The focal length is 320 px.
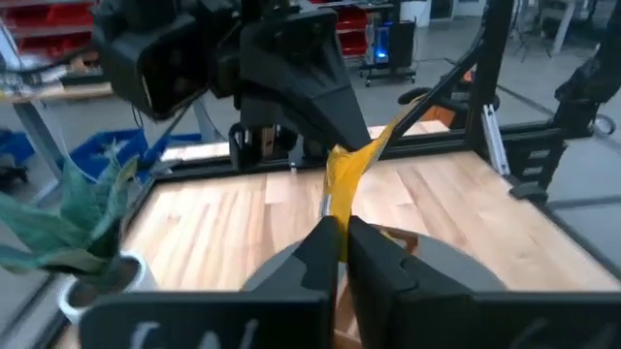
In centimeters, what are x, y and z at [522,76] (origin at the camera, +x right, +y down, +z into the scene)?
(238.2, -115.3, 353.6)

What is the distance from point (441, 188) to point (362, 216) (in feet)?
0.583

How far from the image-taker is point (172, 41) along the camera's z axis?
0.517 feet

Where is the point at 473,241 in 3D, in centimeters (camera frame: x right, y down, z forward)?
(24.9, 10.0, 48.4)

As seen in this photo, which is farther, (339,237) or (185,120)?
(185,120)

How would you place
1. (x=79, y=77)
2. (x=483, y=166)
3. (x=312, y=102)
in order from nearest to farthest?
(x=312, y=102) → (x=483, y=166) → (x=79, y=77)

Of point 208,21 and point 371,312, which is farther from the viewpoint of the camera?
point 208,21

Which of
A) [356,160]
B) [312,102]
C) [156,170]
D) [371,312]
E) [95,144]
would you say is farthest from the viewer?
[95,144]

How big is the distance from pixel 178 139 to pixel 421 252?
2706mm

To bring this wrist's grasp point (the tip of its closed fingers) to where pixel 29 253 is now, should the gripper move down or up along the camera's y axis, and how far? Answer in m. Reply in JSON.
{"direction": "down", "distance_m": 0.055}

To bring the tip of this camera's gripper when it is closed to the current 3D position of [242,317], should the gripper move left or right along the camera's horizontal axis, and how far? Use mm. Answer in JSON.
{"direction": "left", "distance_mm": 18}

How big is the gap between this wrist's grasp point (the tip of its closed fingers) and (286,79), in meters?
0.089

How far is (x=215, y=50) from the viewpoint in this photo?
0.175 meters

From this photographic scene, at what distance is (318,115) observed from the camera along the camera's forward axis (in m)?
0.159

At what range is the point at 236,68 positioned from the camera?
0.180 m

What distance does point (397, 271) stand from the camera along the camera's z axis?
6.6 centimetres

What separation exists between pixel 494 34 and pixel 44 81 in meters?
2.420

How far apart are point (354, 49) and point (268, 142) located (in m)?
4.060

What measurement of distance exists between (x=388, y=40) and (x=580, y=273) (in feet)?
12.362

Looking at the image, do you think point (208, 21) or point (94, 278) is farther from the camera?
point (94, 278)

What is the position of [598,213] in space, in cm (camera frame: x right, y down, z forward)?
(152.0, 19.4, 165.7)

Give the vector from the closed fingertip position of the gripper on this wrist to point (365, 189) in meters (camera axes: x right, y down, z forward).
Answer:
(0.094, 0.005, 0.517)

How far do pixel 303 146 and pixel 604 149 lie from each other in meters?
2.500

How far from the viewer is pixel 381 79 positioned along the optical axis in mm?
3971

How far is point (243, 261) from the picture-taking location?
48.8 cm

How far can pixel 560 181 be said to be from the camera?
1902mm

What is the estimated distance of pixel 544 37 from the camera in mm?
4222
